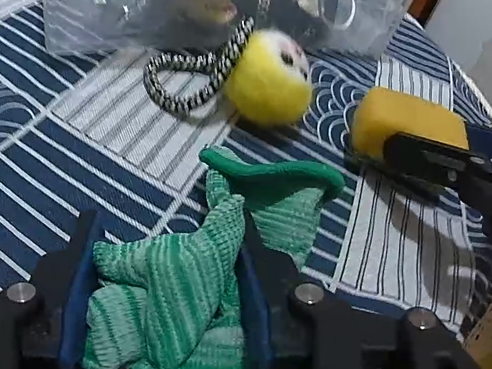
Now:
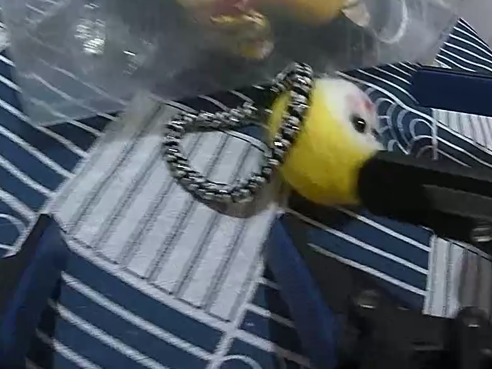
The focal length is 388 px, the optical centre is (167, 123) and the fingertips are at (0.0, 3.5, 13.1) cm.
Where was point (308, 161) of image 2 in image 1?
[245, 79]
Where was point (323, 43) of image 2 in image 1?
[279, 23]
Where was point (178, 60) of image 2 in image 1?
[162, 18]
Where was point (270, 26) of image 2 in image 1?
out of view
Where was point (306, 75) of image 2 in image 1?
[248, 22]
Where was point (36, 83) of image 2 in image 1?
[55, 30]
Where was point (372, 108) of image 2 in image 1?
[302, 57]
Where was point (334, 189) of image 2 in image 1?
[265, 103]
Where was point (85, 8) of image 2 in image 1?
out of view
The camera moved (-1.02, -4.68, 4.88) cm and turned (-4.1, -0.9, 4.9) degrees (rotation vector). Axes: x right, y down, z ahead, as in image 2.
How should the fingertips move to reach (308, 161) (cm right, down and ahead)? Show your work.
Match in image 1: (245, 79)
Lens distortion: small
With the camera's turn undone = (245, 79) rotated by (4.1, 0.9, -4.9) degrees = (247, 44)
Parallax in y = 44 - 161 = -117 px
Pixels from centre = 44 - 123 = -79 px
Depth = (focal length * move down - pixels from centre * move ahead) / parallax = (388 * (-4.68) - (-79) * 4.88) / (-117) = (-1815.84 - (-385.52)) / (-117) = -1430.32 / (-117) = 12.2 cm
Right of the camera: about 4.7 cm
Down from the camera: about 1.3 cm
From the fingertips = (right, down, depth) - fingertips = (4.7, 1.3, 12.2) - (0.0, 3.5, 13.1) = (4.7, -2.2, -0.9) cm
Is that point where the fingertips would close? no
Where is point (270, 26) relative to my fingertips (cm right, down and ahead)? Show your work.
Match in image 1: out of view, so can't triangulate
Depth by eye: about 14.8 cm
Right of the camera: about 4.1 cm
Down from the camera: about -3.9 cm
From the fingertips = (right, down, depth) - fingertips = (4.1, -3.9, 14.8) - (0.0, 3.5, 13.1) = (4.1, -7.4, 1.7) cm
Is that point where the fingertips would close? no
